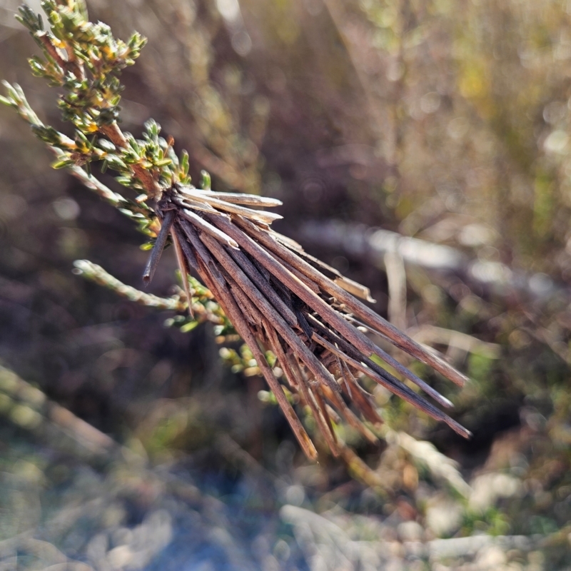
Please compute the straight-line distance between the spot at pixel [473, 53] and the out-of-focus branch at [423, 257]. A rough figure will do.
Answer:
0.06 m
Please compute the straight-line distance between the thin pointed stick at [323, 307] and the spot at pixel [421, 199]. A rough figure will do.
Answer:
0.13 m
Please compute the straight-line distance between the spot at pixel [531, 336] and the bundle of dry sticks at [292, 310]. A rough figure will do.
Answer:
0.12 m
